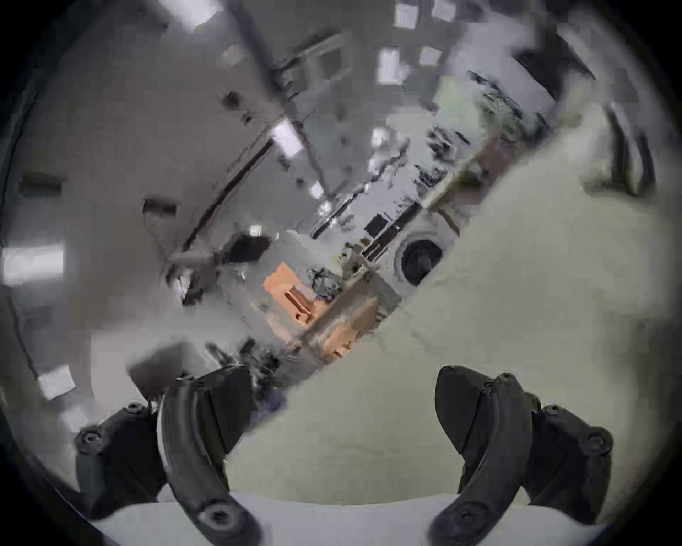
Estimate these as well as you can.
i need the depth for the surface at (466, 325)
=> Approx. 40 centimetres.
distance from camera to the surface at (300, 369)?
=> Approx. 372 centimetres.
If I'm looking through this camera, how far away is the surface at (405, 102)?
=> Approx. 500 centimetres.
